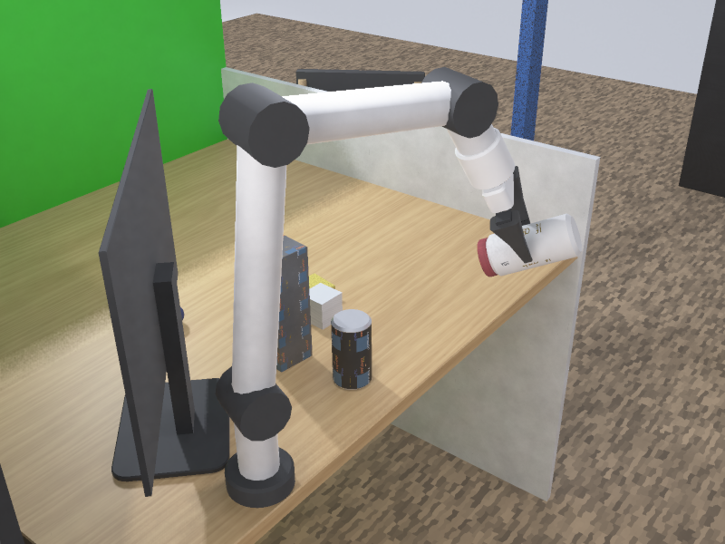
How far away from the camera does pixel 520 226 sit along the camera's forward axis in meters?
1.157

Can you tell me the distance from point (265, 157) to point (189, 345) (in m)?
0.660

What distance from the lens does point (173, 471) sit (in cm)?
117.9

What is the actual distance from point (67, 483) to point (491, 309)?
813 mm

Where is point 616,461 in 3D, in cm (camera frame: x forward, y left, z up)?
(228.3, -71.2, -53.2)

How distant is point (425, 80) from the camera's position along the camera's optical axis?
42.95 inches

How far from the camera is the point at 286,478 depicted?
1.132 meters

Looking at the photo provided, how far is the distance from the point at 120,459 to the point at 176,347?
0.192 m

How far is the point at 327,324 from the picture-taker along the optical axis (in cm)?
151.6

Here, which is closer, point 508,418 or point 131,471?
point 131,471

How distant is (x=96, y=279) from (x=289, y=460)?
2.375 ft

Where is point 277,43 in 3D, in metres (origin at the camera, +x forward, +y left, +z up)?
(6.279, 0.652, 1.754)

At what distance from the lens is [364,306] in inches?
62.12

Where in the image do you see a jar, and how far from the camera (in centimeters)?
(539, 243), 121.8 centimeters

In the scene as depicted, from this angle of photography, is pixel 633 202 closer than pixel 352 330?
No

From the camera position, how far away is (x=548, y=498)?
2163 millimetres

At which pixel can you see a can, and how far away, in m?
(352, 349), 1.309 m

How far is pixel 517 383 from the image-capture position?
205.4 centimetres

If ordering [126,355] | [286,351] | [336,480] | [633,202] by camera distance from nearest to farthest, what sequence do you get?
[126,355] → [286,351] → [336,480] → [633,202]
